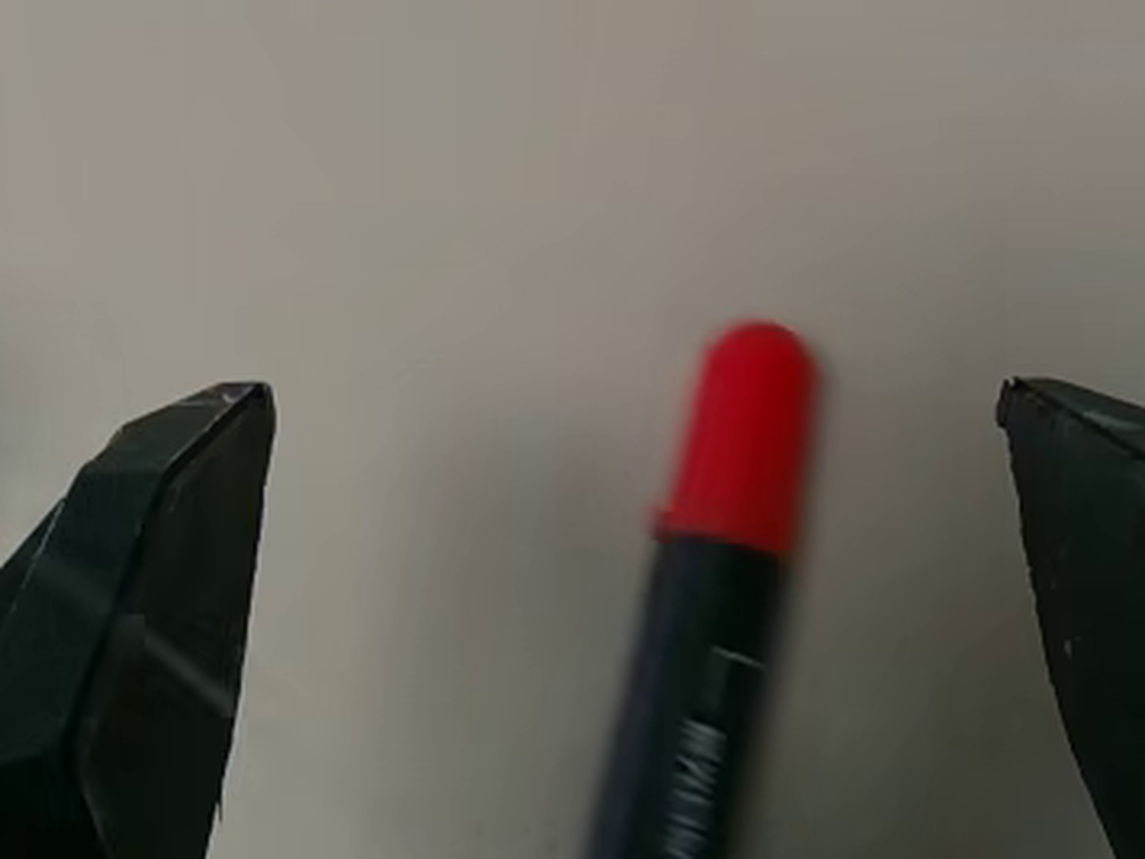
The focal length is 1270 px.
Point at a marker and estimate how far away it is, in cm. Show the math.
Location: (731, 516)
Opposite edges: (643, 637), (762, 663)
Apparent size = sqrt((762 - 643)**2 + (663 - 637)**2) = 122 px
Actual size ~ 1.7 cm
Depth = focal length * actual size / apparent size = 1270 * 1.7 / 122 = 17.7 cm
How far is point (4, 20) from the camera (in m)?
0.22
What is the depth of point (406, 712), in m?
0.18
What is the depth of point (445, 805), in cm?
17.4
